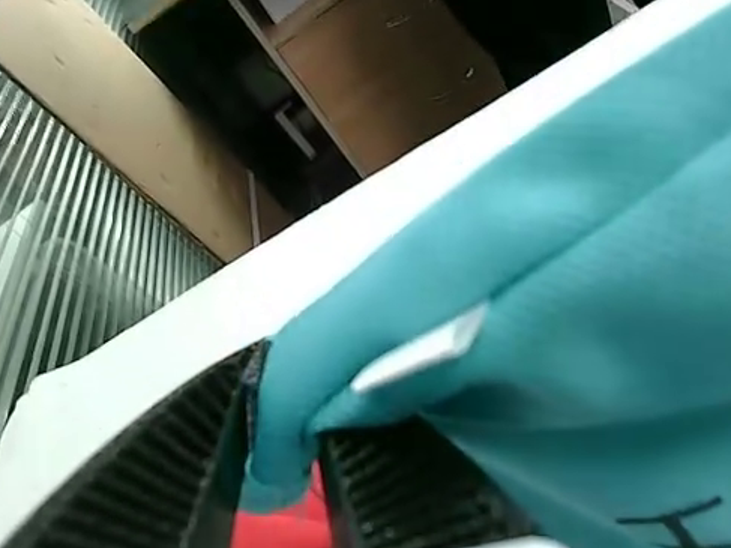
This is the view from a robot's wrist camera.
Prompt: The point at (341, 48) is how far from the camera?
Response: 1.349 m

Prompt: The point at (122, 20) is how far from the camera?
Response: 1.789 m

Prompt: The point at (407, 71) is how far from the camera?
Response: 1.392 m

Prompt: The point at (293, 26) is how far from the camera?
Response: 1.310 m

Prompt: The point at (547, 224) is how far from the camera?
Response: 0.107 m

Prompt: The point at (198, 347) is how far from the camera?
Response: 0.615 m

